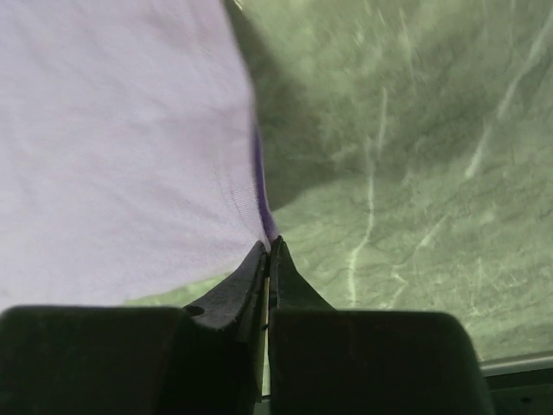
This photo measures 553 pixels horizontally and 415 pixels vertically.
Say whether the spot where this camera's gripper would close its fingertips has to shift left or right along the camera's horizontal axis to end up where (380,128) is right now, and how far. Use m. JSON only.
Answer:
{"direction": "right", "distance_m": 0.049}

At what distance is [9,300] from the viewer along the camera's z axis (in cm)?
27.3

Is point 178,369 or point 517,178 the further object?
point 517,178

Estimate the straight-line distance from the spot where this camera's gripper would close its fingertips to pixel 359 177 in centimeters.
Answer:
5.6

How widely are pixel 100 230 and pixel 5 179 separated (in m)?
0.062

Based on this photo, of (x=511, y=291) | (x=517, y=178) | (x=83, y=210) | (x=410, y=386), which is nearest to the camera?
(x=410, y=386)

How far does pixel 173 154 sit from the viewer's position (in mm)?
176

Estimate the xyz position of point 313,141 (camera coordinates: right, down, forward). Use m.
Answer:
(0.014, -0.030, 0.160)

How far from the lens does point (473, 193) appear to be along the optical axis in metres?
0.160

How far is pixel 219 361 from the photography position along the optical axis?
0.051m

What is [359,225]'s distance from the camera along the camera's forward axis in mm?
181

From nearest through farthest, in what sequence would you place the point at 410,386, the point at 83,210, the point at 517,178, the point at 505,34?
the point at 410,386 → the point at 505,34 → the point at 517,178 → the point at 83,210

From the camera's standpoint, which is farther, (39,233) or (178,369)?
(39,233)

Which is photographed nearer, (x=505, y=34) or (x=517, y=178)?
(x=505, y=34)

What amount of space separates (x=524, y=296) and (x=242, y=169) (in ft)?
0.563

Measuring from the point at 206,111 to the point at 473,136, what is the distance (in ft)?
0.396

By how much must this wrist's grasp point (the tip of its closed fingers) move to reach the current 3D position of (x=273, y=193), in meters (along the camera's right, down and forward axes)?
(0.000, -0.025, 0.029)

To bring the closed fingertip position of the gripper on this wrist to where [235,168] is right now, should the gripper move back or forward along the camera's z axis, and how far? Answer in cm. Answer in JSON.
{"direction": "forward", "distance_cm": 2.6}

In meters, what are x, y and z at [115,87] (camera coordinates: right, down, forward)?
(-0.081, -0.056, 0.161)

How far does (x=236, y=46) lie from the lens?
14.2 centimetres

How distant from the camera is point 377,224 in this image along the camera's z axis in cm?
17.8

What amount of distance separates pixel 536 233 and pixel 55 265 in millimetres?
301

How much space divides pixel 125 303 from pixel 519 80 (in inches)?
10.57

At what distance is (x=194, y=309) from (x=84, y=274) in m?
0.207

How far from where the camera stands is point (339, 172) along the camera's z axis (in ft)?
0.544

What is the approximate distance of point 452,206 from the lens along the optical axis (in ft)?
0.544

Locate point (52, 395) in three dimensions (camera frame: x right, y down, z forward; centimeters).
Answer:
(-2.0, 1.6, 2.9)
